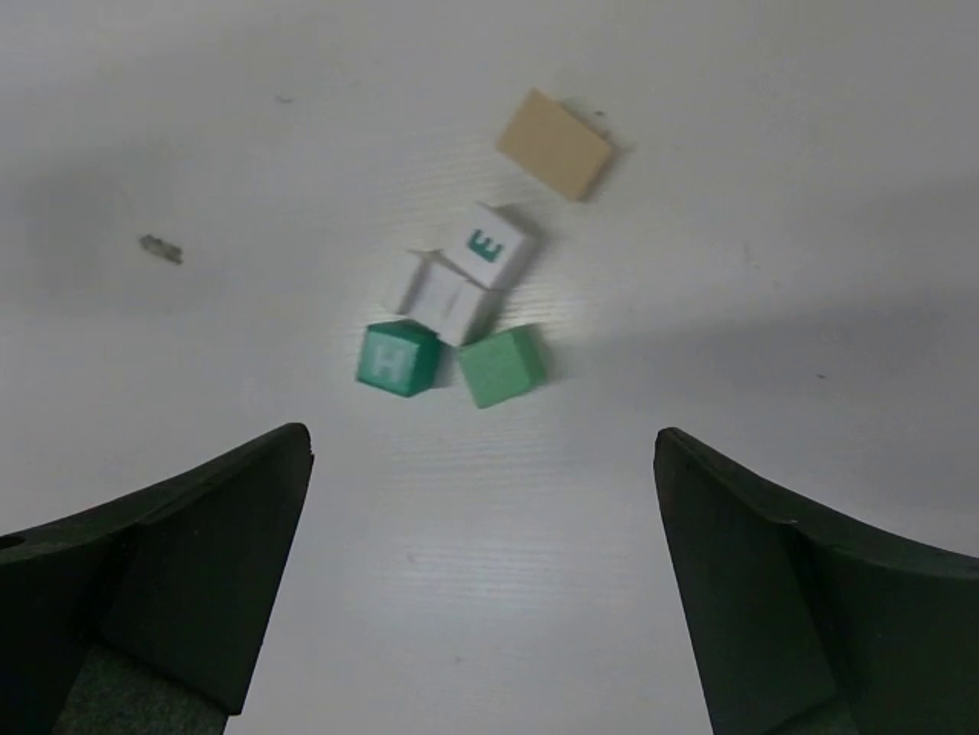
Is the teal-green cube @ 400,351 farther left than the robot hand?
(1) No
(2) Yes
Answer: 2
Measured directly from the gripper's fingertips, is the white block @ 491,248 more than 7.5 centimetres away?
(1) No
(2) Yes
Answer: 2
